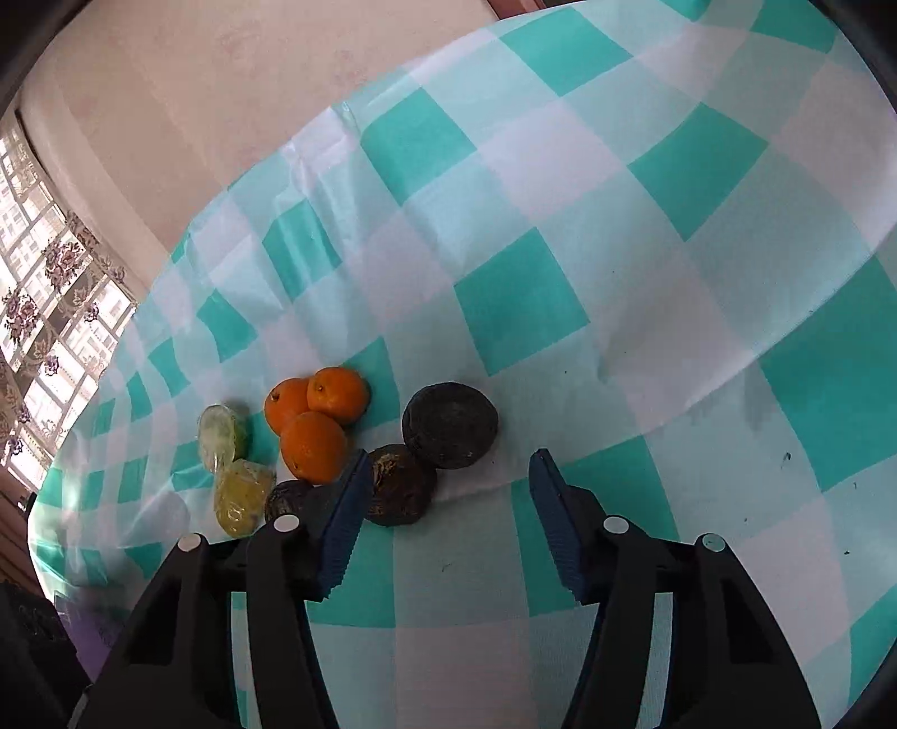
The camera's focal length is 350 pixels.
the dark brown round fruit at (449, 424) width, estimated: 39 millimetres
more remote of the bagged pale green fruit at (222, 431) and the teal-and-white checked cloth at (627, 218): the bagged pale green fruit
